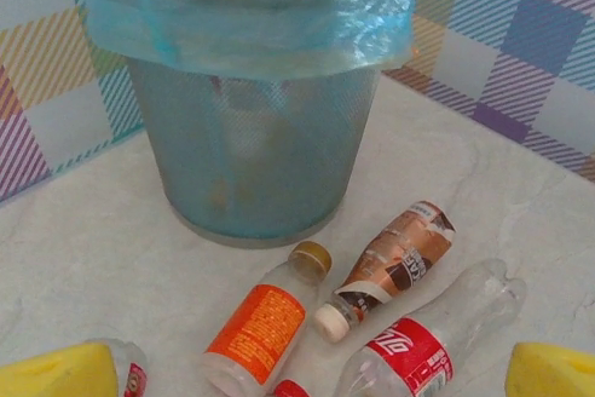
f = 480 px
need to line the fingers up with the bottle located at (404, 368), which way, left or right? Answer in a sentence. The lateral correction needed for the bottle located at (404, 368) is to the right.
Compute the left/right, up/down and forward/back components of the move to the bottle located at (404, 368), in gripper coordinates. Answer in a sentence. The gripper should go 7.3 centimeters right, 20.7 centimeters down and 19.5 centimeters forward.
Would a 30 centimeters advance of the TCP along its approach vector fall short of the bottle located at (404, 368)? Nope.
